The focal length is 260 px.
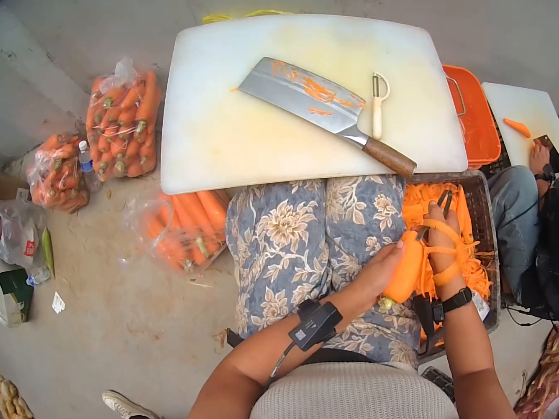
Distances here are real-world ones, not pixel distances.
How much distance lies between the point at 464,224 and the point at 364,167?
47.3 centimetres

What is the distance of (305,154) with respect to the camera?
39.3 cm

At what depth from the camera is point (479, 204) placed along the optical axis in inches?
22.82

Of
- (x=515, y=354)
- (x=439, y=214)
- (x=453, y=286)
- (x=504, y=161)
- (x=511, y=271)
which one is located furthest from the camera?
(x=515, y=354)

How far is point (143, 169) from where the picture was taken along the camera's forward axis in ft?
2.541

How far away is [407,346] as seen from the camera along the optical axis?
13.98 inches

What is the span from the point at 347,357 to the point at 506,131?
0.844 m

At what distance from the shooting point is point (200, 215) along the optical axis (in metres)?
0.662

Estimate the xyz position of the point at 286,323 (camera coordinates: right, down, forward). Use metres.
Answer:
(0.007, 0.175, 0.370)

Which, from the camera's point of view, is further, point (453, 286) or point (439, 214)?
point (439, 214)

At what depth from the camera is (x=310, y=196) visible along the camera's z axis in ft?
1.432

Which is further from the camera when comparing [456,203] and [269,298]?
[456,203]

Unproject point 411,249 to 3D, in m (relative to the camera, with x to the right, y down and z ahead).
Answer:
(0.199, 0.060, 0.349)

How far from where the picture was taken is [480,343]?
0.840 feet

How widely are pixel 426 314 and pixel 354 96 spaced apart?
37.8 cm

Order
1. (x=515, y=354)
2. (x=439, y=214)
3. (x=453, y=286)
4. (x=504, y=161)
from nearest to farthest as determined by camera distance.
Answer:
(x=453, y=286) → (x=439, y=214) → (x=504, y=161) → (x=515, y=354)

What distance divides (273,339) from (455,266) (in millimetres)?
301

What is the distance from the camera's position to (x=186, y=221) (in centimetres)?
67.0

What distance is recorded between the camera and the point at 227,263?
31.92 inches

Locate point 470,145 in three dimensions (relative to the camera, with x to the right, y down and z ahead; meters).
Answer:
(0.570, -0.209, 0.610)

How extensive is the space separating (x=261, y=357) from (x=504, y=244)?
30.28 inches

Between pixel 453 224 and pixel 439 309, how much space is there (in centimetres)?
14.2
